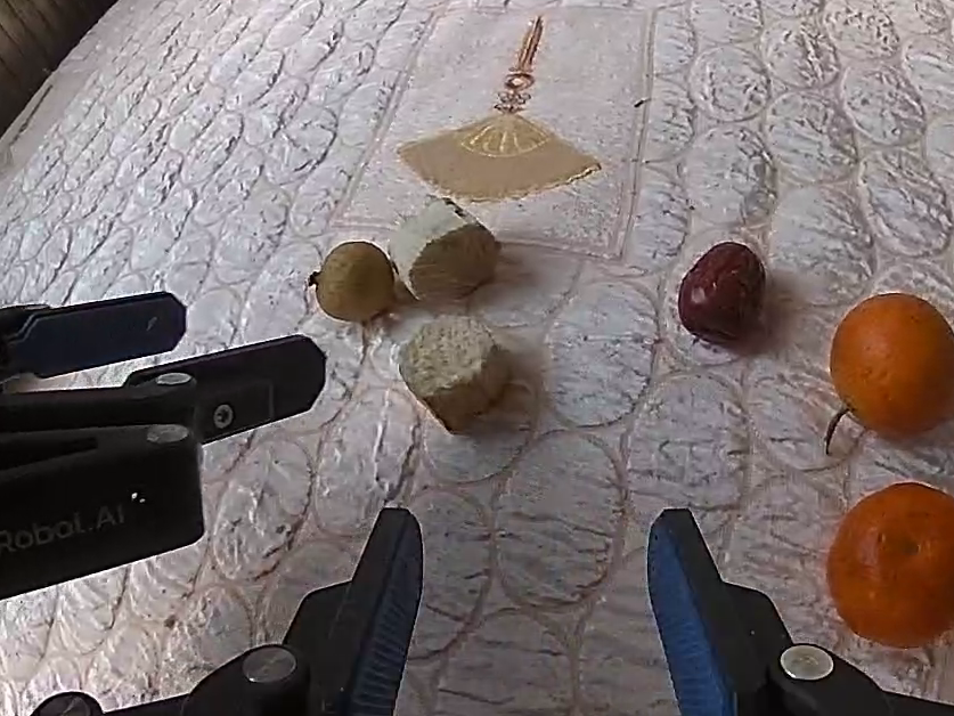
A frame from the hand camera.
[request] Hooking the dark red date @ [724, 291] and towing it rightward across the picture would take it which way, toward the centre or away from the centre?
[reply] Away from the centre
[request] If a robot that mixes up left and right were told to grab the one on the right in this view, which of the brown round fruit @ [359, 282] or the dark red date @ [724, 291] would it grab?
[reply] The brown round fruit
